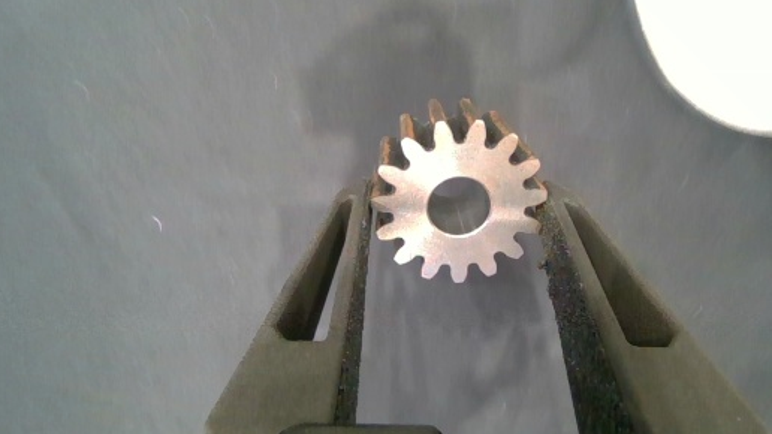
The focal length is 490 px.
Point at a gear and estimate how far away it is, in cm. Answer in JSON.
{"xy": [461, 228], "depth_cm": 12.0}
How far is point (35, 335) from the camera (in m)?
0.195
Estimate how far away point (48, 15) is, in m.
0.163
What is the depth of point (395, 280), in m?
0.198
